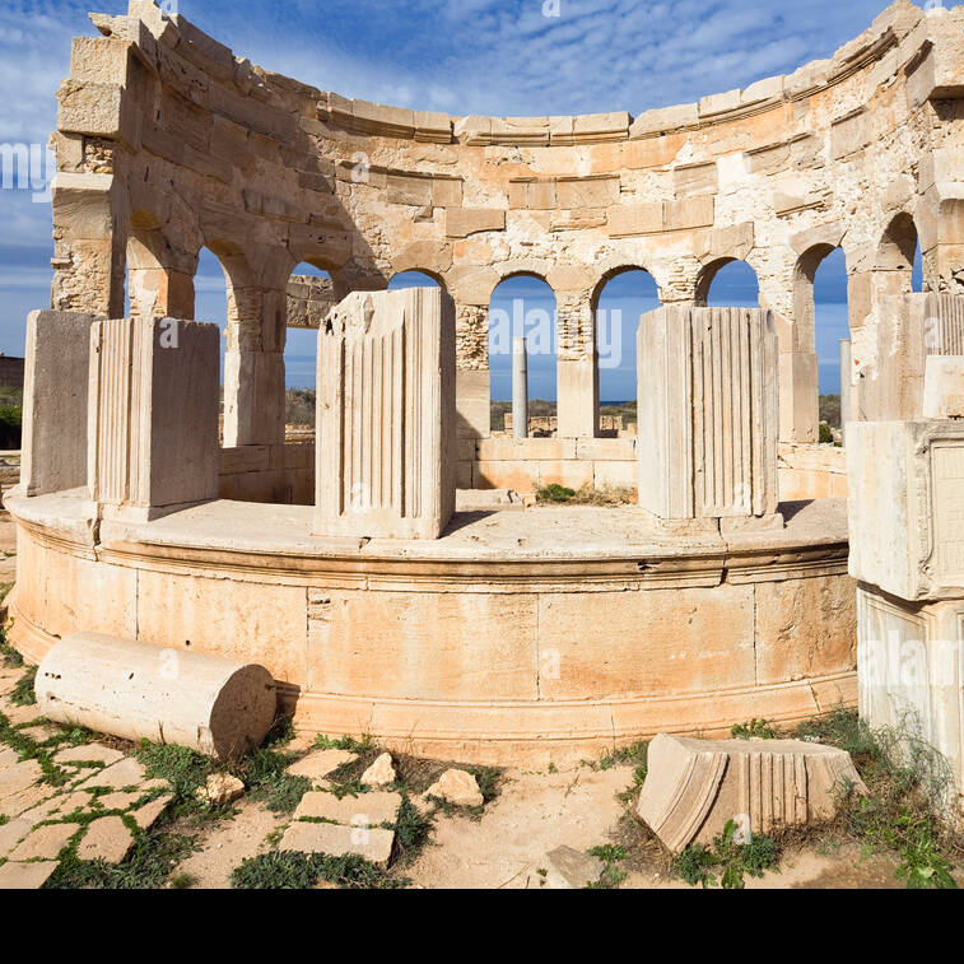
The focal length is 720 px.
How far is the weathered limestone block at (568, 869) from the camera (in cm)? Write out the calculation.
Opposite edges: (540, 866), (604, 866)
Actual span: about 28.4 cm
Apparent span = 604 - 540 = 64 px
Depth = focal length * actual span / apparent span = 720 * 28.4 / 64 = 319.5 cm
